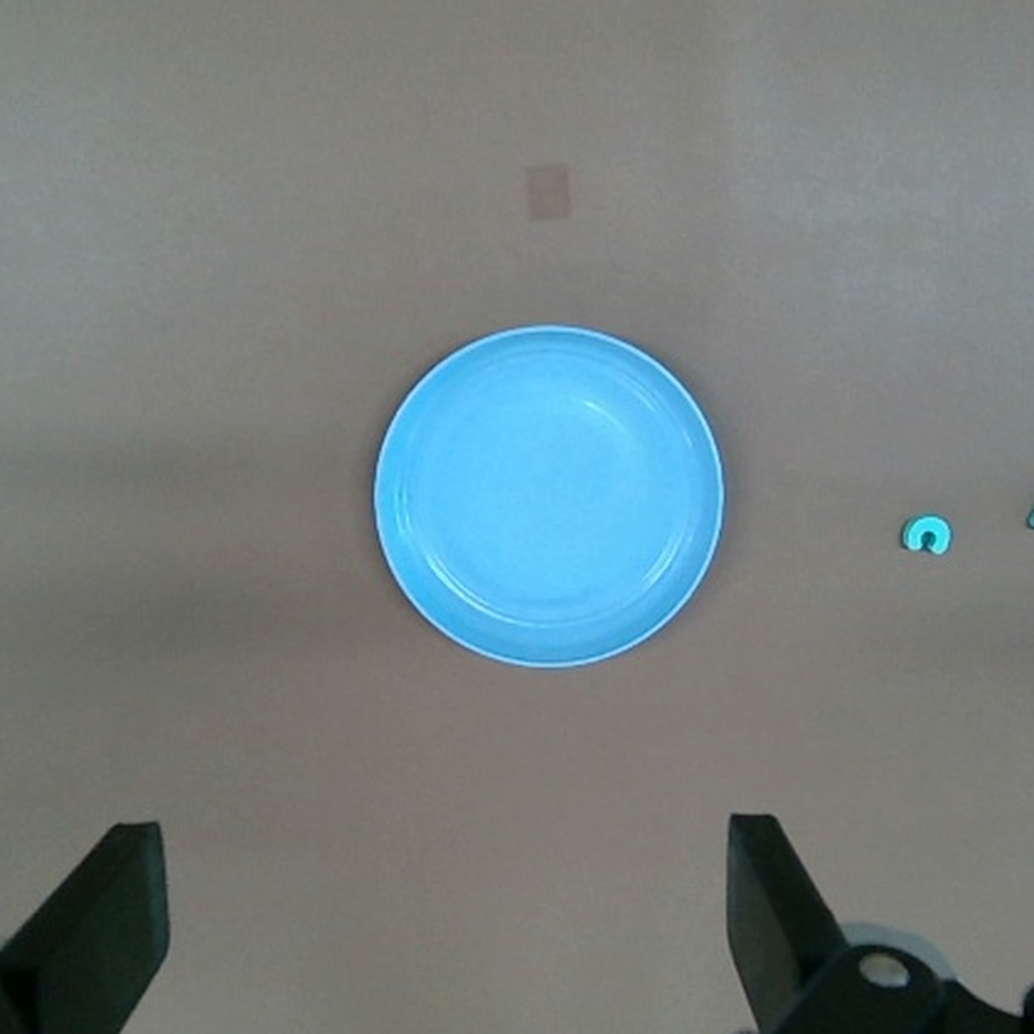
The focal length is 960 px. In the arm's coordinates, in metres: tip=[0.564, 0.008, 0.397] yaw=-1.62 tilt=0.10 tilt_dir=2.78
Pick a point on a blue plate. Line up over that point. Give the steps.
Blue plate: at (550, 471)
Going straight down, the gripper lands at: (515, 462)
Error right in the picture ≈ 0.020 m
Error up in the picture ≈ -0.005 m
Picture right, in the arm's axes = (cos(yaw), sin(yaw)) = (cos(-1.62), sin(-1.62)) = (-0.049, -0.999)
Picture up, in the arm's axes = (-sin(yaw), cos(yaw)) = (0.999, -0.049)
Move = error right × picture right + error up × picture up = 0.020 × (-0.049, -0.999) + (-0.005) × (0.999, -0.049) = (-0.006, -0.020) m
Target = tip + move = (0.564, 0.008) + (-0.006, -0.020) = (0.558, -0.012) m
Length of the move = √((-0.006)² + (-0.020)²) = 0.021 m
Lined up to begin with (within 0.02 m)? 0.021 ≥ 0.02, so no
